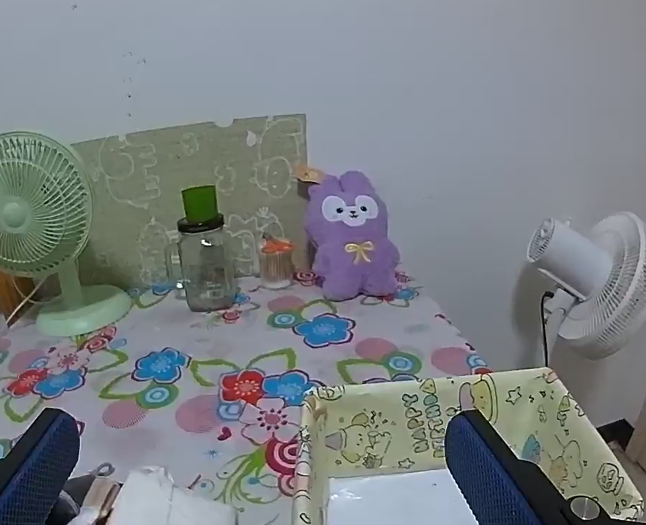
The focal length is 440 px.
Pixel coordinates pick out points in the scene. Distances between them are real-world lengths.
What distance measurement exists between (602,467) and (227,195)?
0.695 m

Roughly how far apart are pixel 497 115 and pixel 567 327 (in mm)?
427

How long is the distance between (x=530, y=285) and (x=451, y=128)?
15.65 inches

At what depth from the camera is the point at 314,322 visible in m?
0.620

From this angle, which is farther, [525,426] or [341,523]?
[525,426]

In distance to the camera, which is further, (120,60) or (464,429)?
(120,60)

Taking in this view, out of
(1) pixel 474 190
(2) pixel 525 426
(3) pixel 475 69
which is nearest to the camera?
(2) pixel 525 426

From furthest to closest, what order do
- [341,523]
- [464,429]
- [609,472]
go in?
[341,523] → [609,472] → [464,429]

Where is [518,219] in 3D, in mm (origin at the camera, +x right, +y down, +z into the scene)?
(416, -94, 862)

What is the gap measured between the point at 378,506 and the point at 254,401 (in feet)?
0.637

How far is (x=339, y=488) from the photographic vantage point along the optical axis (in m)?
0.313

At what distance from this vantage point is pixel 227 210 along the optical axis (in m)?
0.771

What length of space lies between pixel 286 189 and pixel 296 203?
32 mm

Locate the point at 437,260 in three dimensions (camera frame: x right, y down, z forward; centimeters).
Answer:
(23.0, -0.7, 86.0)

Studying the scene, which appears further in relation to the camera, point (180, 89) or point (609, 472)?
point (180, 89)

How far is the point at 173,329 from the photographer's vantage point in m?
0.613

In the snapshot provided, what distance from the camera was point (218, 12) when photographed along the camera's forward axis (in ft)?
2.145

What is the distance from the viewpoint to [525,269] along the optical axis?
0.902 metres

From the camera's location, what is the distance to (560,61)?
76.6 cm

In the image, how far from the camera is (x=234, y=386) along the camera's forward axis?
1.560ft

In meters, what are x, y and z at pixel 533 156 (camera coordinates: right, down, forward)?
(0.444, -0.222, 0.824)

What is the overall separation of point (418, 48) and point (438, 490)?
0.710 meters

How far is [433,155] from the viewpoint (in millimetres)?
794
